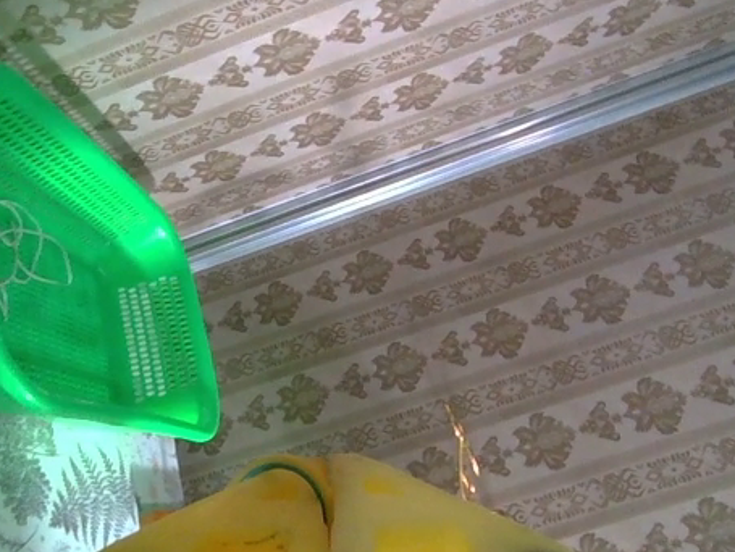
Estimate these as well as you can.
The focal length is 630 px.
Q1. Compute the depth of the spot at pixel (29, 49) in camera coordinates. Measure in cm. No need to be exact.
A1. 55

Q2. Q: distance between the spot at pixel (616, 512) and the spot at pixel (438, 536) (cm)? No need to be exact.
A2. 75

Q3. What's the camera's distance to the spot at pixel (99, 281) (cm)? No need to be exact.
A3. 69

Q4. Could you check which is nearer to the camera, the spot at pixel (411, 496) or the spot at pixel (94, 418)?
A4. spot at pixel (411, 496)

